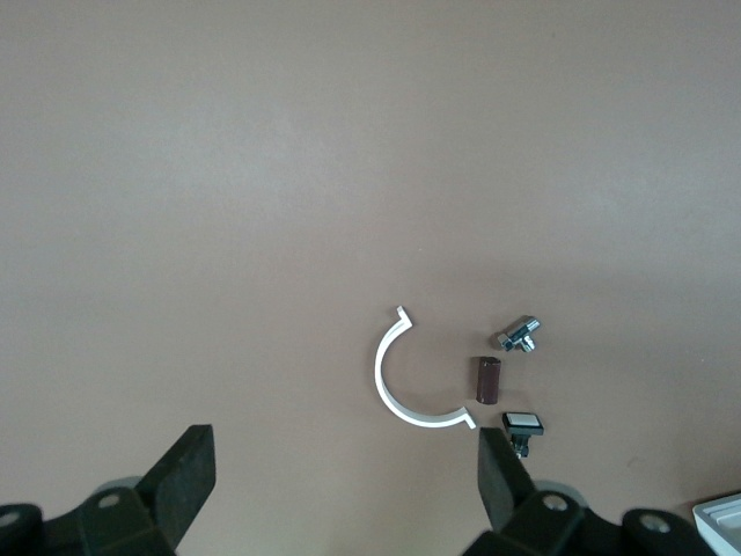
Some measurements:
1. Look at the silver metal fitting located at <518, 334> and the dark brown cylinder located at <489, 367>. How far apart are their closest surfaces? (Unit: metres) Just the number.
0.016
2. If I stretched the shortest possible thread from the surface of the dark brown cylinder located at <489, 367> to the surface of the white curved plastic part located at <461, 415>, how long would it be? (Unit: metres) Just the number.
0.024
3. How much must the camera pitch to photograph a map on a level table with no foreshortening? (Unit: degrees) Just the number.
9
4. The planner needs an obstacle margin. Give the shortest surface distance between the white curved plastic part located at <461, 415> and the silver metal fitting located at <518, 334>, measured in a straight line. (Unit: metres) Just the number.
0.094
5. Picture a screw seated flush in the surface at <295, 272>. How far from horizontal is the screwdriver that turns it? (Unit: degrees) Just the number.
90
